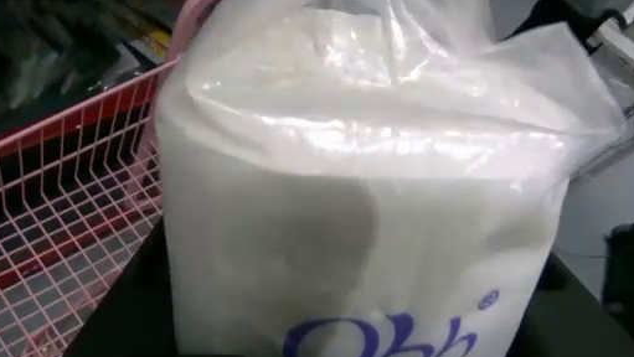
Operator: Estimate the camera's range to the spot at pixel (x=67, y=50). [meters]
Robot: 0.751 metres.
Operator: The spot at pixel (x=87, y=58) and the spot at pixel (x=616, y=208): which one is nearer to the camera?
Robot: The spot at pixel (x=87, y=58).
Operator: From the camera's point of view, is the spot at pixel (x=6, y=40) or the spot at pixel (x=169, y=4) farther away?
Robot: The spot at pixel (x=169, y=4).
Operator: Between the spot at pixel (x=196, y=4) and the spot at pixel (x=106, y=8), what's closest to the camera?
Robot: The spot at pixel (x=196, y=4).
